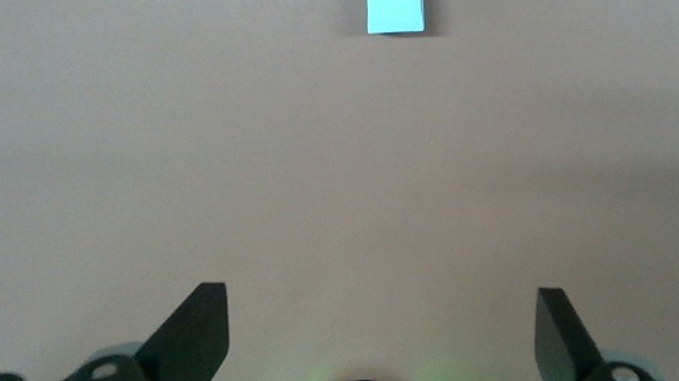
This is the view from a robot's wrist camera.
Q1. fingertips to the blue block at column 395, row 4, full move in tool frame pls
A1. left: 0.012m / up: 0.150m / forward: 0.413m

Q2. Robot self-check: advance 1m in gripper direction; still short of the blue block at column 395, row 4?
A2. no

